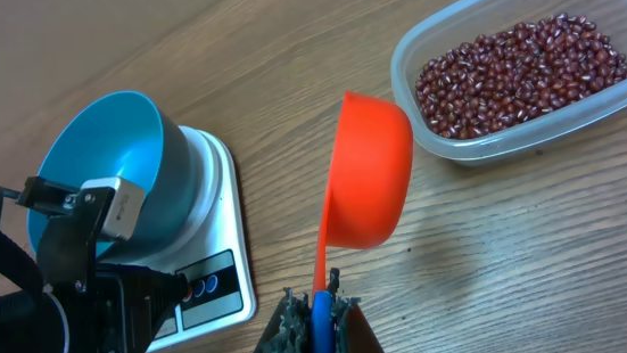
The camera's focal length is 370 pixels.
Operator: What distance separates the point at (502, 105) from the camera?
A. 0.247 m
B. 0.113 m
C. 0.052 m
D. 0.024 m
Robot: A
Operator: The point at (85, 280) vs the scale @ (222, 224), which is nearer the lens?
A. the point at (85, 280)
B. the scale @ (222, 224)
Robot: A
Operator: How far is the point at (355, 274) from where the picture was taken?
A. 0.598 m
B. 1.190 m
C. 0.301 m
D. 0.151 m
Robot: C
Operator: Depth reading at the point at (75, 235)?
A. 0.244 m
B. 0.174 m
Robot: A
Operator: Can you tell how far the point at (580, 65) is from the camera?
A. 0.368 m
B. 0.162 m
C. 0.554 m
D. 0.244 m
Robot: D
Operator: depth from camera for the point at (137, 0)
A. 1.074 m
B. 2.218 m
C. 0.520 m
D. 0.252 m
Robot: C
